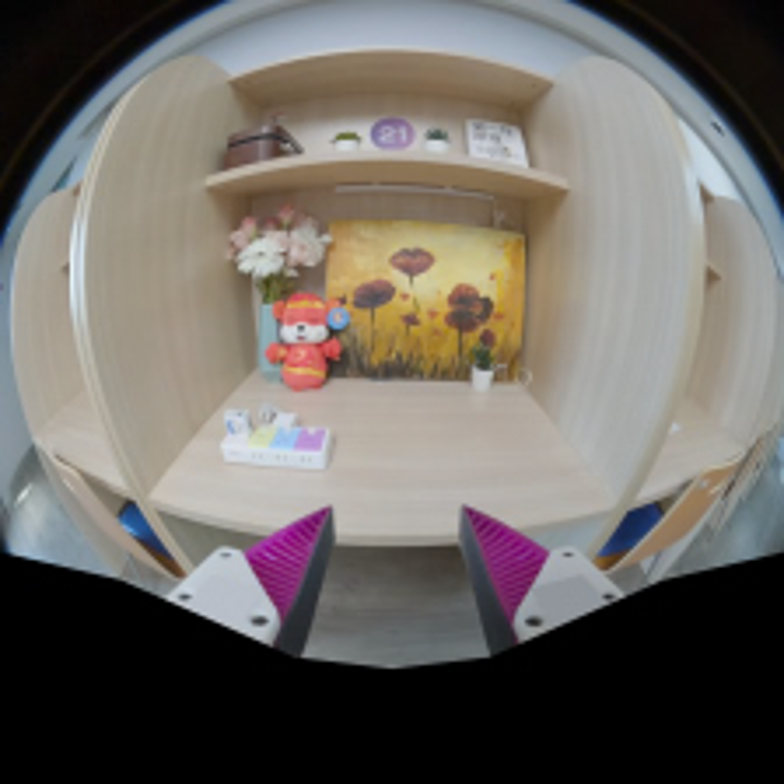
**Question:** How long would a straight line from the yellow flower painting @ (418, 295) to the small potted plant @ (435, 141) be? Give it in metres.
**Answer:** About 0.383m.

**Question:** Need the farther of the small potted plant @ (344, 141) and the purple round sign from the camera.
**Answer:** It would be the purple round sign.

